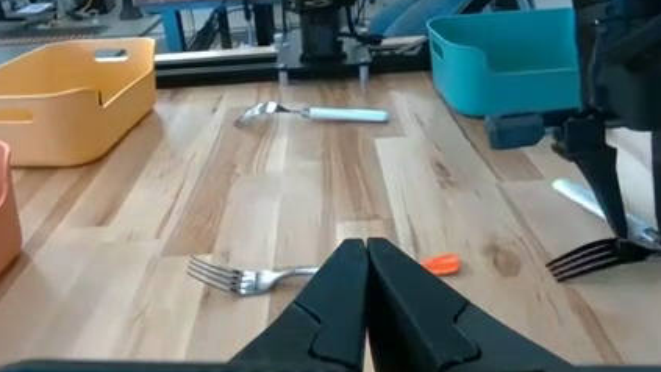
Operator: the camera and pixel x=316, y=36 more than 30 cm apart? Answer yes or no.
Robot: Yes
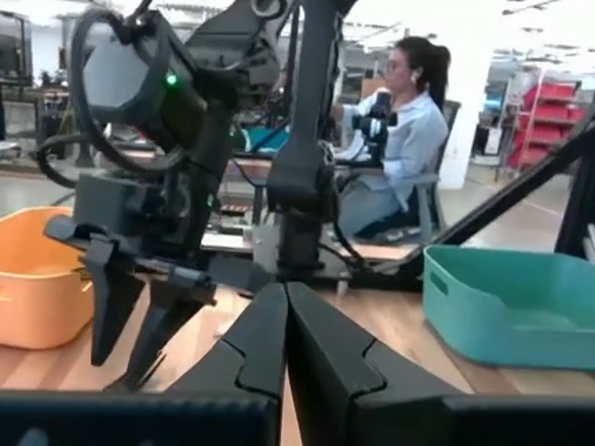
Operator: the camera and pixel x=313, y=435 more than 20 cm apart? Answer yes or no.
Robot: No
